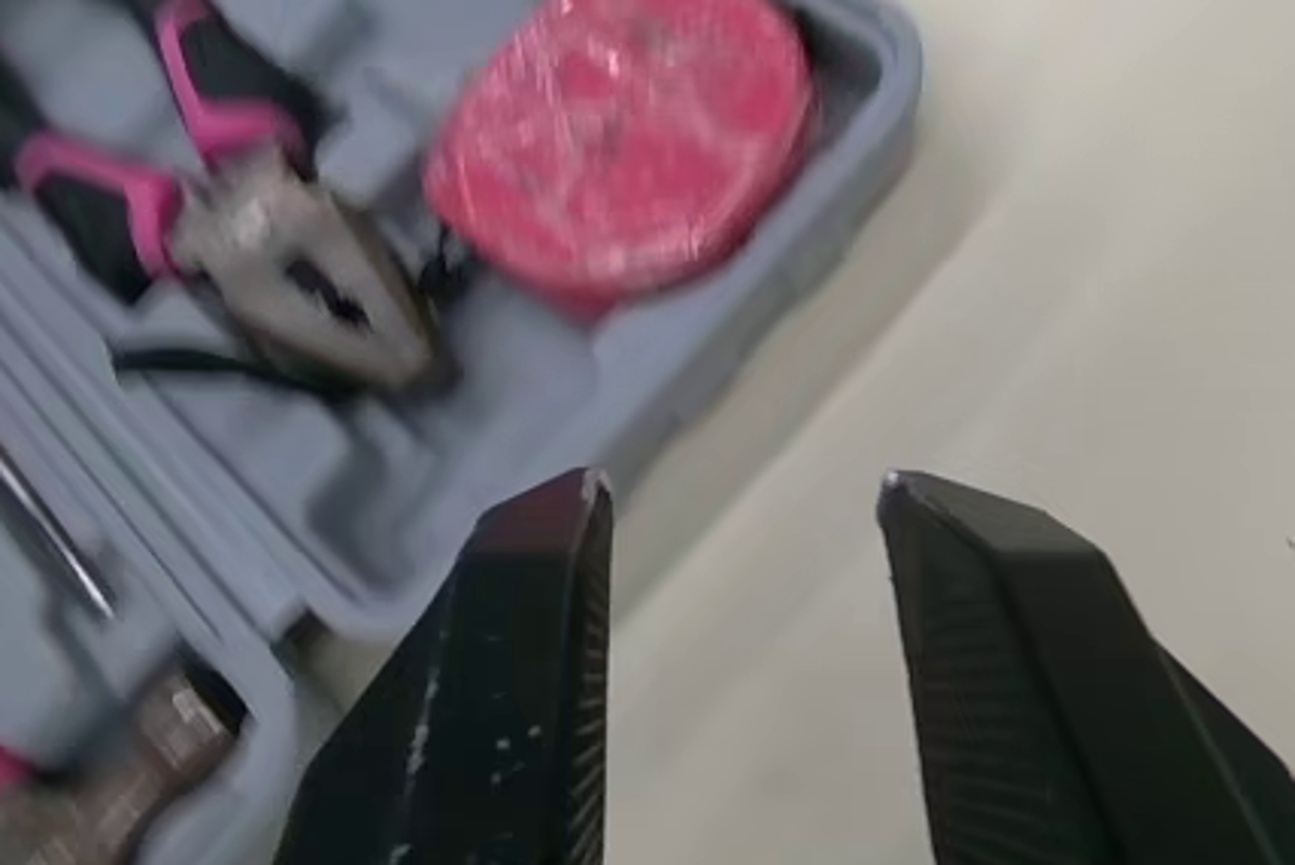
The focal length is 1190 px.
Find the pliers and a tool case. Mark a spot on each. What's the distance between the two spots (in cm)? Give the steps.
Pliers: pixel (326, 308), depth ≈ 17.7 cm
Tool case: pixel (256, 514), depth ≈ 17.3 cm
Offset across the image ≈ 3.2 cm
Depth offset = 17.7 − 17.3 = 0.4 cm
Straight-line distance = √(offset across the image² + depth offset²) = √(3.2² + 0.4²) = 3.2 cm
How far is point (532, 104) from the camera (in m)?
0.17
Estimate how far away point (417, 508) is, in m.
0.18
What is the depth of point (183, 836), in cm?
15.6
